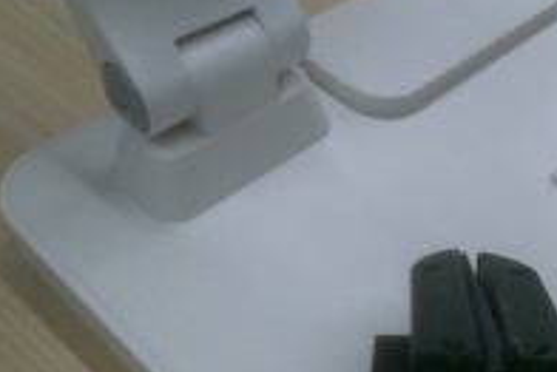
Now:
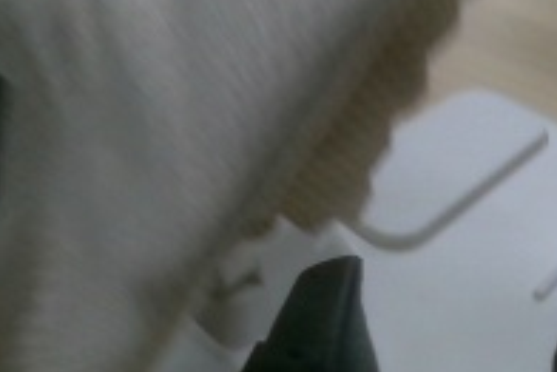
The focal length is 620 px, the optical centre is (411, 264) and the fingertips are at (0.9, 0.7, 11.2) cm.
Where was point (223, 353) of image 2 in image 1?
[157, 226]
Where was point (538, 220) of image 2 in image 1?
[555, 96]
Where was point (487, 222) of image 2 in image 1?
[494, 94]
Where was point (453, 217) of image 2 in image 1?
[452, 85]
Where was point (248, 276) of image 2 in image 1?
[182, 123]
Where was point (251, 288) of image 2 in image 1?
[187, 137]
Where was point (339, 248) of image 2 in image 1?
[312, 109]
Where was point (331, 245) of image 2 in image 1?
[299, 102]
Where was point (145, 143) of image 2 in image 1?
out of view
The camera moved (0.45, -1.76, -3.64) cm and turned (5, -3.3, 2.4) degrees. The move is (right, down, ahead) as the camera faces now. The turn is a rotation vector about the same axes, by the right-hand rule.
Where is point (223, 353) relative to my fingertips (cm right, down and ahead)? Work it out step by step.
Match in image 1: (157, 226)
Lens distortion: small
Corrected for the turn = (157, 226) rotated by (-5, 3.3, -2.4) degrees = (198, 290)
Disparity in y = 290 − 353 = -63 px
Pixels from centre = 290 − 264 = 26 px
Depth = (focal length × move down − pixels from centre × move ahead) / disparity = (620 × (-1.76) − 26 × (-3.64)) / (-63) = (-1091.2 − (-94.64)) / (-63) = -996.56 / (-63) = 15.8 cm
Right of the camera = (x − centre x) × depth / focal length = (223 − 411) × 15.8 / 620 = -4.8 cm
Down from the camera = (y − centre y) × depth / focal length = (353 − 264) × 15.8 / 620 = 2.3 cm
From the fingertips = (right, down, depth) − fingertips = (-4.8, 2.3, 15.8) − (0.9, 0.7, 11.2) = (-5.7, 1.6, 4.6) cm
If I closed now, would that point be between the fingertips? no
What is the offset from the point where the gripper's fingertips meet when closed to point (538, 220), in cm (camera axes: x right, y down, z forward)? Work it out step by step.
Match in image 1: (555, 96)
Lens distortion: small
Corrected for the turn = (555, 96) rotated by (-5, 3.3, -2.4) degrees = (584, 144)
Disparity in y = 144 − 220 = -76 px
Pixels from centre = 144 − 264 = -120 px
Depth = (focal length × move down − pixels from centre × move ahead) / disparity = (620 × (-1.76) − (-120) × (-3.64)) / (-76) = (-1091.2 − 436.8) / (-76) = -1528 / (-76) = 20.1 cm
Right of the camera = (x − centre x) × depth / focal length = (538 − 411) × 20.1 / 620 = 4.1 cm
Down from the camera = (y − centre y) × depth / focal length = (220 − 264) × 20.1 / 620 = -1.4 cm
From the fingertips = (right, down, depth) − fingertips = (4.1, -1.4, 20.1) − (0.9, 0.7, 11.2) = (3.2, -2.1, 8.9) cm
If I closed now, would that point be between the fingertips? no
